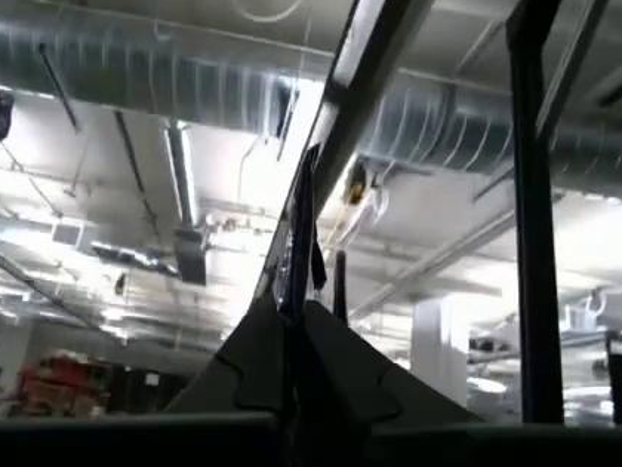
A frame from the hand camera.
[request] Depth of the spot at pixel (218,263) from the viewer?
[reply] 4.78 metres.
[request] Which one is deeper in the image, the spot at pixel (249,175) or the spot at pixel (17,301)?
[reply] The spot at pixel (17,301).
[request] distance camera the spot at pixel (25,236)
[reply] 4.64 metres.
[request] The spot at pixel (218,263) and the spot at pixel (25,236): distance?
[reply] 2.02 metres.
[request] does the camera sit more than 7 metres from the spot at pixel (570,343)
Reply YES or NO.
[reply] NO.
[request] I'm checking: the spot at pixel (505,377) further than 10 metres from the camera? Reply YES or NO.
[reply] NO.
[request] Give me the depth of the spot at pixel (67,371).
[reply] 4.86 metres.
